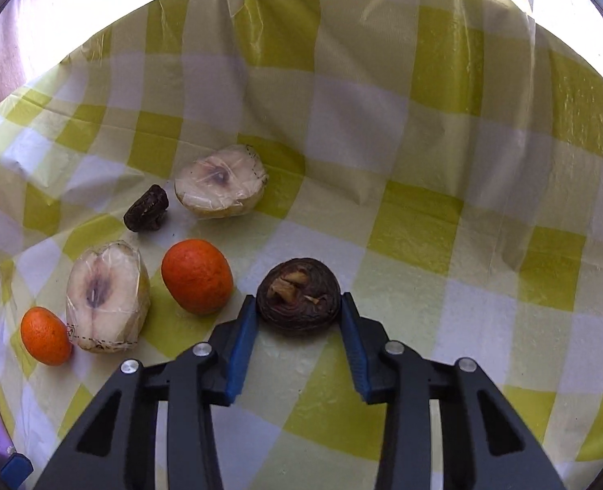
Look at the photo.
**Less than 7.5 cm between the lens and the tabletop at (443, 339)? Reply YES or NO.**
NO

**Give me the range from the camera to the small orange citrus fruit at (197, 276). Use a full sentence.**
Seen from the camera, the small orange citrus fruit at (197, 276) lies at a depth of 10.7 cm.

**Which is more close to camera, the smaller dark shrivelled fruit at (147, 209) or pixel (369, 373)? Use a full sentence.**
Between the smaller dark shrivelled fruit at (147, 209) and pixel (369, 373), the lens is nearest to pixel (369, 373).

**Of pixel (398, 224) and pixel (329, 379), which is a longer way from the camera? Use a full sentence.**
As for pixel (398, 224) and pixel (329, 379), the farther away is pixel (398, 224).

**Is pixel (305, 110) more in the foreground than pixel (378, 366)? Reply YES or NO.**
NO

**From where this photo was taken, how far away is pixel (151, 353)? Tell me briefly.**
Measured from the camera, pixel (151, 353) is 11.3 cm away.

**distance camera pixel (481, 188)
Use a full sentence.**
Seen from the camera, pixel (481, 188) lies at a depth of 12.7 cm.

